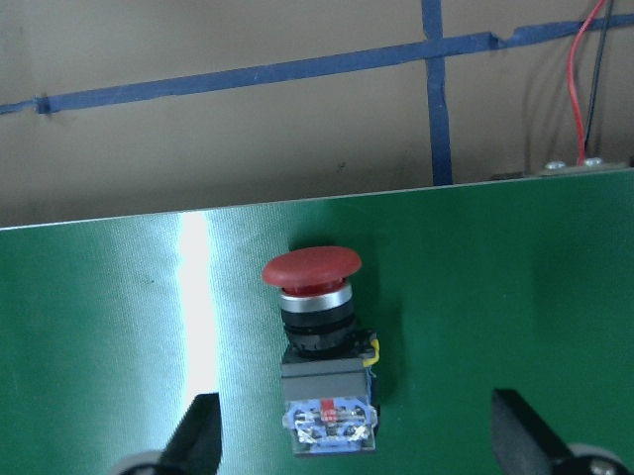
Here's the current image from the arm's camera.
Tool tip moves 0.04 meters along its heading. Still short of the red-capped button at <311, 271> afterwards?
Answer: No.
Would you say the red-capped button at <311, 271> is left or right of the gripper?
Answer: left
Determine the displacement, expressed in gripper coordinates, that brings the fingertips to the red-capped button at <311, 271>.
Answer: Left: 0.015 meters / up: 0.042 meters / forward: 0.022 meters.
